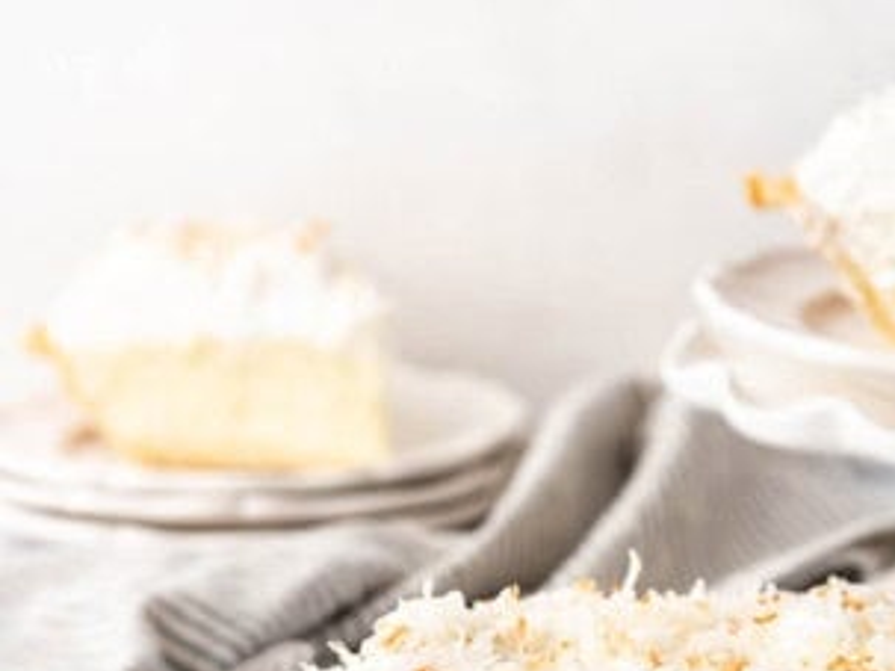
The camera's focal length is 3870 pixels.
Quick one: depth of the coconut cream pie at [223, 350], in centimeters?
125.4 centimeters.
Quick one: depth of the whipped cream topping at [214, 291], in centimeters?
125.5 centimeters.
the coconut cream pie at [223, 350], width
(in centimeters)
7.8 centimeters.
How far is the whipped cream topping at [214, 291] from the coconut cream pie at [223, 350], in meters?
0.020 meters.
